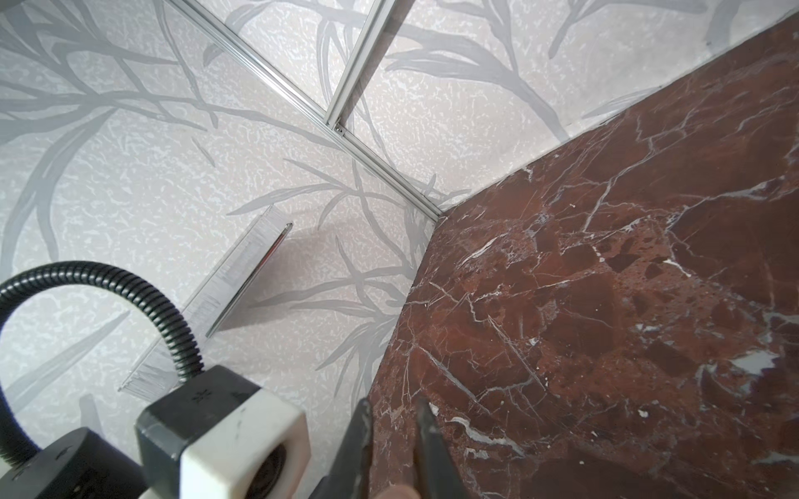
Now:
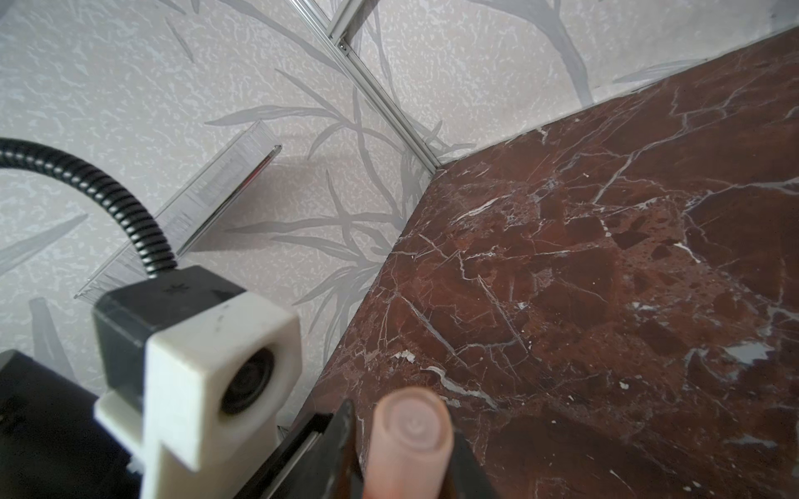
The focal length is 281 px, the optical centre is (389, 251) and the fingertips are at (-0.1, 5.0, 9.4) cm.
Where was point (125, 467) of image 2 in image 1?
out of view
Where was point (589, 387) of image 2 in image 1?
[610, 420]
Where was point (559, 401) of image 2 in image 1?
[584, 438]
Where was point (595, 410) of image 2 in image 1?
[619, 444]
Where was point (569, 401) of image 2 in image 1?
[593, 438]
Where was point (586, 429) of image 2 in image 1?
[614, 466]
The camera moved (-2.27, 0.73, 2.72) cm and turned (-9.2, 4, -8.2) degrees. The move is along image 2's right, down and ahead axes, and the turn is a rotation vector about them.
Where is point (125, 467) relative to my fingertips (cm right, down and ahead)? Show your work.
Match in image 1: out of view, so can't triangulate
Depth by eye ≈ 12.1 cm
Right of the camera ≈ -11.4 cm
Down from the camera ≈ 8.7 cm
From the fingertips = (right, down, depth) - fingertips = (-11.4, 8.7, 12.1) - (-0.1, 5.0, 9.4) = (-11.3, 3.7, 2.7) cm
Is that point where the fingertips would close? no
